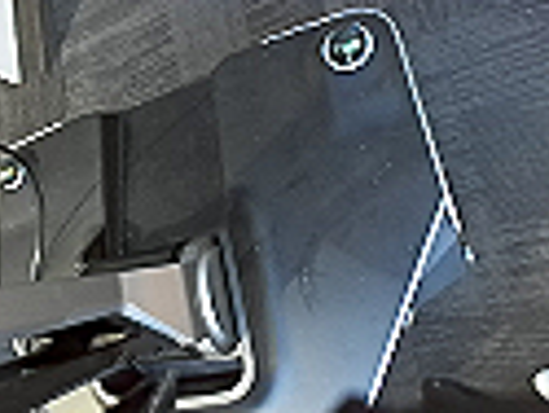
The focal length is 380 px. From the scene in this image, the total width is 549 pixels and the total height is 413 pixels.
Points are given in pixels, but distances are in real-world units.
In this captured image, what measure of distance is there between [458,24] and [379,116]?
0.374 meters

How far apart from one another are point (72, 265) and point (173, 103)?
282 millimetres

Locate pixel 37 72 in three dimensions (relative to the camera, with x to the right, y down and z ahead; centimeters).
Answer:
(-61.2, -34.8, 92.9)

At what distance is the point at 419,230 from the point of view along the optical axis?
40.3 centimetres

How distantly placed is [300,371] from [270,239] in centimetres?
14.3

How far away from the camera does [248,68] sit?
0.497 metres

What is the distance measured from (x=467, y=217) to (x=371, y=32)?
360mm

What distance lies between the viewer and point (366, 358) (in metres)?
0.390

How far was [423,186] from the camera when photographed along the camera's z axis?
0.410 m

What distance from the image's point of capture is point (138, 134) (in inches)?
22.75

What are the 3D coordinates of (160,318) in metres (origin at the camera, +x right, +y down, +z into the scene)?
(-0.096, 0.095, 0.314)

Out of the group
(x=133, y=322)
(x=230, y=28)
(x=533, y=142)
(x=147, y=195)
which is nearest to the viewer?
(x=133, y=322)

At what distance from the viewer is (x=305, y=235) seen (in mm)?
431

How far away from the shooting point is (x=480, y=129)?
2.177ft

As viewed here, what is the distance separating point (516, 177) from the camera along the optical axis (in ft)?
2.120

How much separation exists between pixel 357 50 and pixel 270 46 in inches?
4.54

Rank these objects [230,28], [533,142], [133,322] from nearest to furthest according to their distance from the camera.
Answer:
[133,322], [533,142], [230,28]

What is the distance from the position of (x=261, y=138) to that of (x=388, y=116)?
145 mm

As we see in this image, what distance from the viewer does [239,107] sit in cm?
49.0

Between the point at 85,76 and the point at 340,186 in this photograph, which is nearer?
the point at 340,186

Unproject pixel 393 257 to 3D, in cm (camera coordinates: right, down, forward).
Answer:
(11.8, 5.1, 40.3)

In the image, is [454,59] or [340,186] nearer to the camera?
[340,186]

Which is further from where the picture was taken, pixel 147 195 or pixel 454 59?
pixel 454 59
